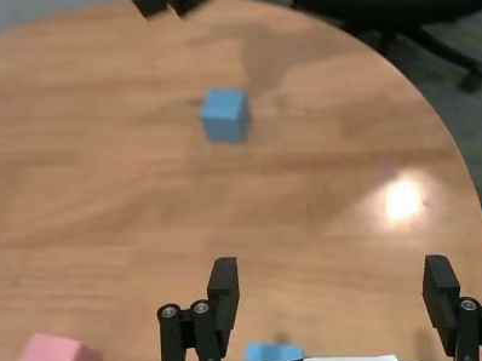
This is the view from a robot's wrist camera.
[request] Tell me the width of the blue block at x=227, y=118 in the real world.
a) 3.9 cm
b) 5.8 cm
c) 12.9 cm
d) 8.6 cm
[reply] a) 3.9 cm
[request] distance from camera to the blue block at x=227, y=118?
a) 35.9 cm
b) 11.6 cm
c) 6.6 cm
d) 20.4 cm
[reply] a) 35.9 cm
